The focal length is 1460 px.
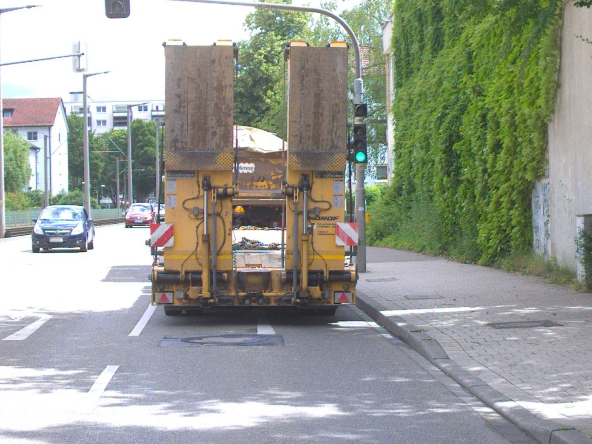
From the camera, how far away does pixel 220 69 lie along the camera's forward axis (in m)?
17.2

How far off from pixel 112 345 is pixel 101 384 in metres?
3.30

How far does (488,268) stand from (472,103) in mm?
5366

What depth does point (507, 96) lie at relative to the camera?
1116 inches

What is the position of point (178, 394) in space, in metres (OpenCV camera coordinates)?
(-0.97, 1.41, 12.03)

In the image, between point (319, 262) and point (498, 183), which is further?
point (498, 183)

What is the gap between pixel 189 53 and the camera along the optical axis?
1723 centimetres

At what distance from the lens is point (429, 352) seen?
15.3 m

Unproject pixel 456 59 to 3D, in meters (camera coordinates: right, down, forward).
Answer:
(4.11, -4.14, 37.30)

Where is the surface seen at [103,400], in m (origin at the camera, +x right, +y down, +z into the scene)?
(-1.51, 1.39, 11.45)

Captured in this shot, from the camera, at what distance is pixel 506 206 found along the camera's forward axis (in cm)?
2870

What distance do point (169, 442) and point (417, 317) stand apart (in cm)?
913

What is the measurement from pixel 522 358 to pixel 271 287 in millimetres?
4566

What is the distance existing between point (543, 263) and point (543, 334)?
10951 millimetres

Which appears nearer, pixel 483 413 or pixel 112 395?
pixel 483 413

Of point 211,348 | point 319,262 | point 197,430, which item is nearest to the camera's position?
point 197,430

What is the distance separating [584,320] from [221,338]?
4196 mm

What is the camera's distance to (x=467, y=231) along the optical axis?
3372cm

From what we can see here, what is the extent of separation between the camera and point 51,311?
20.6 m

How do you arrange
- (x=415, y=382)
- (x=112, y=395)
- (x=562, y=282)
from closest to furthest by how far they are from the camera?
(x=112, y=395), (x=415, y=382), (x=562, y=282)

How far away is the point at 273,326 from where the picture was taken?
18482 mm

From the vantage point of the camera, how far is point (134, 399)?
1154cm

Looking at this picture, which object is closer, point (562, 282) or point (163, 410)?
point (163, 410)
